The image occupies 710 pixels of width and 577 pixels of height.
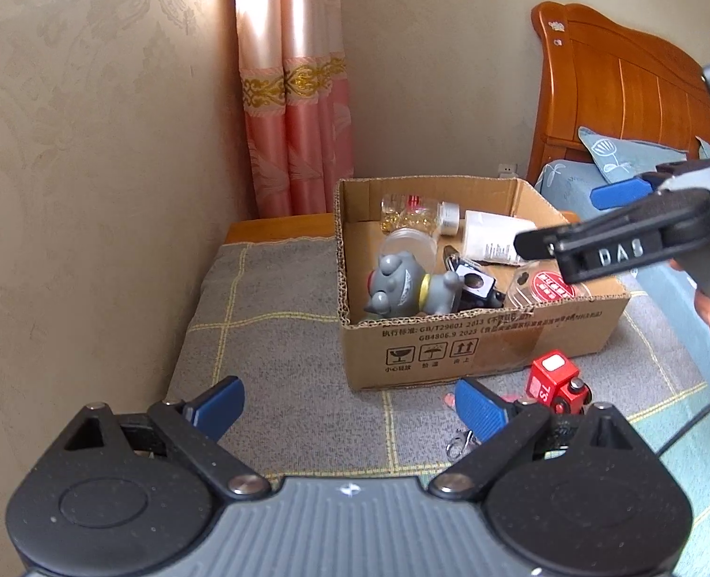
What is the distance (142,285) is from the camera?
0.265 metres

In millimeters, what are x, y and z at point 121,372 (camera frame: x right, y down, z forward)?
(-178, 63, 219)

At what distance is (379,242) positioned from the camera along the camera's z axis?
407mm

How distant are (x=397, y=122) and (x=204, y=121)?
0.901 m

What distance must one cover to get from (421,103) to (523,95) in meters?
0.408

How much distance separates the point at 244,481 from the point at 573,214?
0.606 meters

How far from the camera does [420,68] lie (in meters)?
1.022

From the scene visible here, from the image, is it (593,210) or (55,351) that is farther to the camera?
(593,210)

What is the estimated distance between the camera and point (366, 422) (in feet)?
0.818

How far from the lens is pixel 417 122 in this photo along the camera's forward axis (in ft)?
3.776

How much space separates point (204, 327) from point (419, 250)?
219 millimetres

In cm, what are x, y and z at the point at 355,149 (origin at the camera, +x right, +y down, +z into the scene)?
(0.4, -50.2, 120.7)

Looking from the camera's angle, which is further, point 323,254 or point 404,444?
point 323,254

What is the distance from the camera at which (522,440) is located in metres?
0.073

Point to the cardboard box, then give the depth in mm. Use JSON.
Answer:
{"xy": [486, 347], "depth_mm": 249}

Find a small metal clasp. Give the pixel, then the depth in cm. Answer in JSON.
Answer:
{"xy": [459, 444], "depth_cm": 23.2}

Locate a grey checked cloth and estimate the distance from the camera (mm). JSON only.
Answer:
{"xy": [279, 330], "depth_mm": 317}

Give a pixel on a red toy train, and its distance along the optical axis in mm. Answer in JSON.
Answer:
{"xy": [555, 389], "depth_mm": 212}

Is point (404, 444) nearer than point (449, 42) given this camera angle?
Yes

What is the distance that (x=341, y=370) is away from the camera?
0.285 meters

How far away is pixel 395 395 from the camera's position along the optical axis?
0.875ft
